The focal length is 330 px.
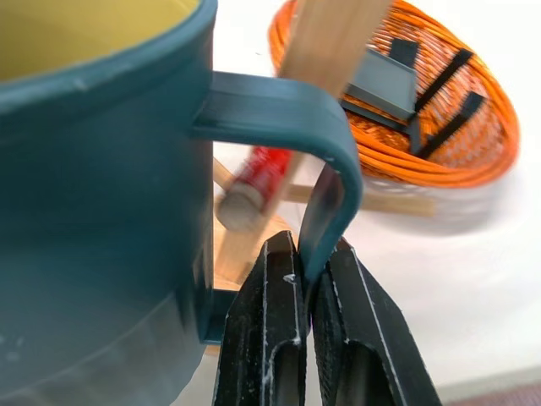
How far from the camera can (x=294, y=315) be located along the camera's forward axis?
6.3 centimetres

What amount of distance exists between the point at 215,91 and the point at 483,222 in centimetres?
31.2

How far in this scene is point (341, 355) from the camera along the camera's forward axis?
0.06m

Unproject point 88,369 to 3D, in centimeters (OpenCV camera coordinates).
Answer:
(-3.9, 3.6, 7.2)

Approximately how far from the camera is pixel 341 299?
0.07 m

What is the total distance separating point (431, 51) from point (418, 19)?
39 millimetres

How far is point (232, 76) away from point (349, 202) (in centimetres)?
3.3

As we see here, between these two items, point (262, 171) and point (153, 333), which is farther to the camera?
point (262, 171)

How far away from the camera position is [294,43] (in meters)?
0.08

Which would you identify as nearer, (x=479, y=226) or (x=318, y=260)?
(x=318, y=260)

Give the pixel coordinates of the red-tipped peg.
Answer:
(258,178)

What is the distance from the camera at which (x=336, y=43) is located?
8.4 cm

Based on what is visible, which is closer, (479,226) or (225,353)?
(225,353)

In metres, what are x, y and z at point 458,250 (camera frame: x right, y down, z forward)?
(0.159, 0.039, 0.272)

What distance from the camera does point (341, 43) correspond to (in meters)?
0.08

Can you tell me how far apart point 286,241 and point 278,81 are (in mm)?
37

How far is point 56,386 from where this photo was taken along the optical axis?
7.0cm

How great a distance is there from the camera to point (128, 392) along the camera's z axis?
8.6 cm
